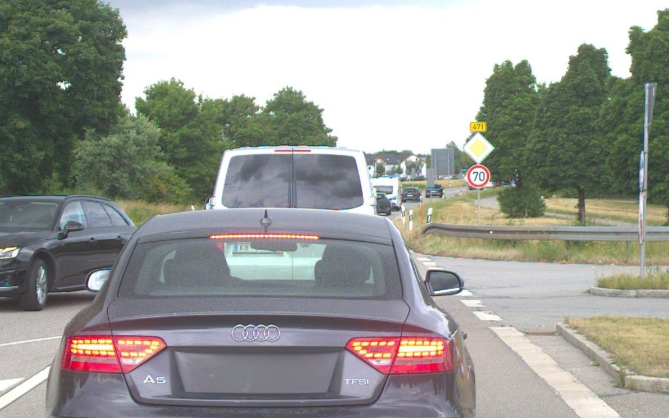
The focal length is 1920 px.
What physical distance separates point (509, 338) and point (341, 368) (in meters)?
12.2

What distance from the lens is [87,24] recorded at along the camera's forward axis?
73660 millimetres

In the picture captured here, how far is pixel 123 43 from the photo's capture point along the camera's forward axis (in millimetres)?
75351

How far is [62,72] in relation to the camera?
7235cm

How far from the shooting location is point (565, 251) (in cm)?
4141

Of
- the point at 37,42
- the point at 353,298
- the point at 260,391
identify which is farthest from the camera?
the point at 37,42

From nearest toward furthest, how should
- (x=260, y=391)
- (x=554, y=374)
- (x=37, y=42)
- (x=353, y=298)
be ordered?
(x=260, y=391)
(x=353, y=298)
(x=554, y=374)
(x=37, y=42)

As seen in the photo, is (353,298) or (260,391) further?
(353,298)

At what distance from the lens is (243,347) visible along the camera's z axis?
740cm

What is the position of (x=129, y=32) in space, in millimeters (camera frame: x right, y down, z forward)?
(-8031, -6878, 75681)

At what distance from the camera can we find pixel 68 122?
243ft

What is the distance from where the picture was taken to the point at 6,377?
1523 centimetres

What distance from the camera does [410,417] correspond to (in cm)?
750

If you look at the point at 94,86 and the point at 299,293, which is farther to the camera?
the point at 94,86

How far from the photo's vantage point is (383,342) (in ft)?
24.4

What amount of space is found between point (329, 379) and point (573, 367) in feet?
29.5

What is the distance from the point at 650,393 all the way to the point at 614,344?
298 cm

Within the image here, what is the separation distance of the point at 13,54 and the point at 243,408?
66458mm

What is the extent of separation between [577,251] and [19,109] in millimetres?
36350

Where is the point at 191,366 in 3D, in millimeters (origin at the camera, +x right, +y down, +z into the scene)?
(-552, 604, 7440)

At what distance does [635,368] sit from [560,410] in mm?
1598

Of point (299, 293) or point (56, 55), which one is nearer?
point (299, 293)

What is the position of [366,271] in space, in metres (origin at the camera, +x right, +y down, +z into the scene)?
(0.13, 0.25, 7.89)
